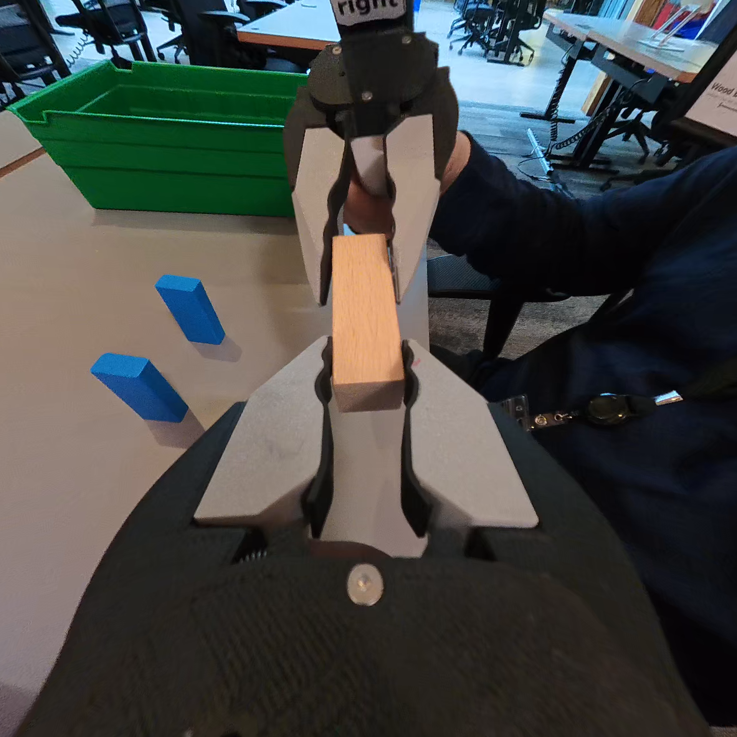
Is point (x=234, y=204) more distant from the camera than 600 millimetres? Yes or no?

No.

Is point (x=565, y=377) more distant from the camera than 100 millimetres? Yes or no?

Yes.

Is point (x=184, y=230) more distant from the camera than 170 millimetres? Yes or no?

Yes.

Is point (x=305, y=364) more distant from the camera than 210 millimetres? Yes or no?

No.

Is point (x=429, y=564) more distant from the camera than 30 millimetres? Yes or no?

Yes.

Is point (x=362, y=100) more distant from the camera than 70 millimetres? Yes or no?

Yes.

